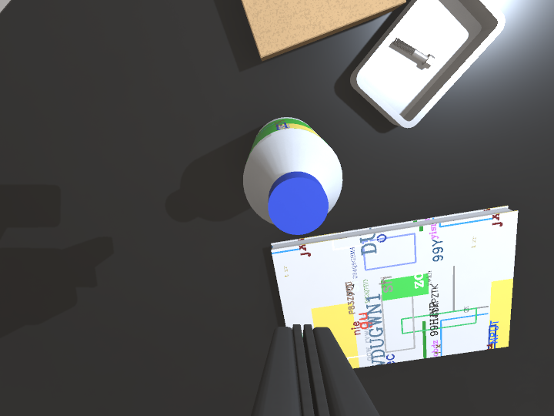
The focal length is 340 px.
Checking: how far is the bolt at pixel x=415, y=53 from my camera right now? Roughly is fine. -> 28 centimetres.
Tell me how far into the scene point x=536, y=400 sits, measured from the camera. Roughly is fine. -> 42 centimetres.
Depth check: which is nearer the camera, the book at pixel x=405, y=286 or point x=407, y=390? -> The book at pixel x=405, y=286.
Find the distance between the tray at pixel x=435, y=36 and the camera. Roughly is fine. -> 28 centimetres.
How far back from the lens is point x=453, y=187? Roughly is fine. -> 33 centimetres.
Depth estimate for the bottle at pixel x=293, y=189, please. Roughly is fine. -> 16 centimetres.
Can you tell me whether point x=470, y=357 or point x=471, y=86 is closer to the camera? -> Point x=471, y=86.
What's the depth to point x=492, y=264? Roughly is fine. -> 34 centimetres.
